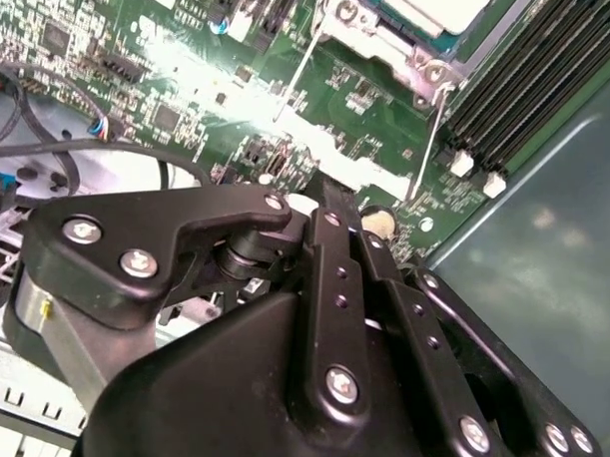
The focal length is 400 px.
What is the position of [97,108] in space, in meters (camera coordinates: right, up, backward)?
(-0.097, 0.056, -0.180)

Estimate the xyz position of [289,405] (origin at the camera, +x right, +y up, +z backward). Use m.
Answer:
(-0.003, -0.029, -0.066)

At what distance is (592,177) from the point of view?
0.572 feet

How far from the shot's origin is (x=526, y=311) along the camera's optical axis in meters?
0.224

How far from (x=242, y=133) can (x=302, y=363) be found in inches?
6.00

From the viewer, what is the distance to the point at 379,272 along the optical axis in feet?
0.376

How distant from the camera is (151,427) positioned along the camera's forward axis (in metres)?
0.052

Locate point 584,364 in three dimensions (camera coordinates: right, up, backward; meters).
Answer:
(0.176, -0.086, -0.250)

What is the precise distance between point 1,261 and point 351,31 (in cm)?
19.5

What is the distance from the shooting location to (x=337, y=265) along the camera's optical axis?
0.101 meters

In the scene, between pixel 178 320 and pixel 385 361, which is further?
pixel 178 320

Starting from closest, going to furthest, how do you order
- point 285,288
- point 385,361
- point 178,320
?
point 385,361
point 285,288
point 178,320

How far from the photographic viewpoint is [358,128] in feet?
0.637

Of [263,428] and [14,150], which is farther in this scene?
[14,150]

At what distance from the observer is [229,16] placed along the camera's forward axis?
0.517 feet

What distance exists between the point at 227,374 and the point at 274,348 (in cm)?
1.3

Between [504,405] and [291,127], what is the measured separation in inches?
5.81

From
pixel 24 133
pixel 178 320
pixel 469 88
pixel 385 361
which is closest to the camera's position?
pixel 385 361

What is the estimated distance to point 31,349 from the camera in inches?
3.16

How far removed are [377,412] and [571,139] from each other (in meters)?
0.172

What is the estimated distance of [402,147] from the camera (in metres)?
0.198

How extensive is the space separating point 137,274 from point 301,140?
142mm

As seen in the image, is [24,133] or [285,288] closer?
[285,288]
